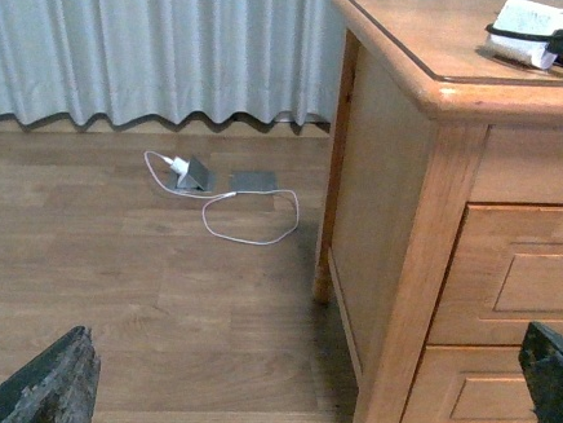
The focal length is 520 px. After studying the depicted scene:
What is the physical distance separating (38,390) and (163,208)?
1.181 m

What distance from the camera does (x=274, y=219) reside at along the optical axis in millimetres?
1222

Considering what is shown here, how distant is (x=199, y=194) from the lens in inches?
51.54

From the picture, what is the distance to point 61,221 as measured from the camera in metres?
1.147

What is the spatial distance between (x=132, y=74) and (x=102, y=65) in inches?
3.49

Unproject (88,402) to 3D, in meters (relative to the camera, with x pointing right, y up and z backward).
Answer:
(-0.037, -0.037, -0.095)

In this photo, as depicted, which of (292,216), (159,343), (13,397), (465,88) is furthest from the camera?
(292,216)

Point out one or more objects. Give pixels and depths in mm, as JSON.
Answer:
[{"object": "pale pleated curtain", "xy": [100, 17], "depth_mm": 1459}]

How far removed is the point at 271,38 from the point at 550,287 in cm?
125.3

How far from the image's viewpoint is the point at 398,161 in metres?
0.462

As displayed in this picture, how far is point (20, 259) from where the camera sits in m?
1.014

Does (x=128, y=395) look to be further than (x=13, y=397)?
Yes

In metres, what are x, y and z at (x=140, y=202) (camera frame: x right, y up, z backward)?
(-0.348, 0.022, -1.253)

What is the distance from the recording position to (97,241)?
1089mm

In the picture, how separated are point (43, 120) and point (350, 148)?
1265 millimetres

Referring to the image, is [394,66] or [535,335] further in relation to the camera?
[394,66]

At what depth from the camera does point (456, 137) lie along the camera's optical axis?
369mm

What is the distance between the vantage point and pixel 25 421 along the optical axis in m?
0.071
